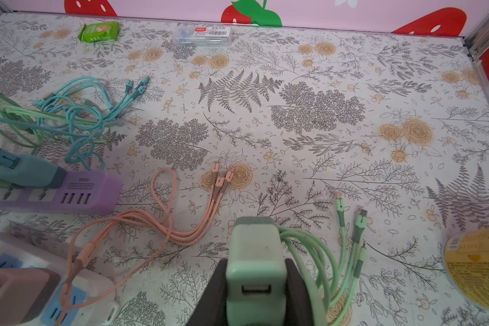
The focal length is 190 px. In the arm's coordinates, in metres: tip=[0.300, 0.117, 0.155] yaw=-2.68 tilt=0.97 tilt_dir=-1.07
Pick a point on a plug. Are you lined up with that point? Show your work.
Plug: at (255, 262)
Going straight down, the gripper lands at: (254, 271)
Gap right in the picture ≈ 0.001 m
Gap up in the picture ≈ 0.004 m
Picture right, in the arm's axes = (cos(yaw), sin(yaw)) = (cos(-2.68), sin(-2.68)) = (-0.895, -0.445)
Picture up, in the arm's axes = (-sin(yaw), cos(yaw)) = (0.445, -0.895)
Move = gap right * picture right + gap up * picture up = 0.001 * (-0.895, -0.445) + 0.004 * (0.445, -0.895) = (0.001, -0.004) m
New position = tip + move = (0.300, 0.117) + (0.001, -0.004) = (0.301, 0.113) m
Distance to move = sqrt(0.001^2 + (-0.004)^2) = 0.004 m
Lined up (within 0.02 m)? 0.004 < 0.02, so yes
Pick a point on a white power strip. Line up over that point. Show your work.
White power strip: at (87, 291)
Going straight down, the gripper lands at: (254, 271)
Gap right in the picture ≈ -0.185 m
Gap up in the picture ≈ -0.015 m
Picture right, in the arm's axes = (cos(yaw), sin(yaw)) = (cos(-2.68), sin(-2.68)) = (-0.895, -0.445)
Picture up, in the arm's axes = (-sin(yaw), cos(yaw)) = (0.445, -0.895)
Move = gap right * picture right + gap up * picture up = -0.185 * (-0.895, -0.445) + (-0.015) * (0.445, -0.895) = (0.159, 0.096) m
New position = tip + move = (0.300, 0.117) + (0.159, 0.096) = (0.459, 0.213) m
Distance to move = sqrt(0.159^2 + 0.096^2) = 0.186 m
Lined up before the move (within 0.02 m)? 0.186 >= 0.02, so no
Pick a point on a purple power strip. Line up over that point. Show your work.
Purple power strip: at (55, 191)
Going straight down, the gripper lands at: (254, 271)
Gap right in the picture ≈ -0.266 m
Gap up in the picture ≈ 0.088 m
Picture right, in the arm's axes = (cos(yaw), sin(yaw)) = (cos(-2.68), sin(-2.68)) = (-0.895, -0.445)
Picture up, in the arm's axes = (-sin(yaw), cos(yaw)) = (0.445, -0.895)
Move = gap right * picture right + gap up * picture up = -0.266 * (-0.895, -0.445) + 0.088 * (0.445, -0.895) = (0.277, 0.040) m
New position = tip + move = (0.300, 0.117) + (0.277, 0.040) = (0.577, 0.157) m
Distance to move = sqrt(0.277^2 + 0.040^2) = 0.280 m
Lined up before the move (within 0.02 m)? 0.280 >= 0.02, so no
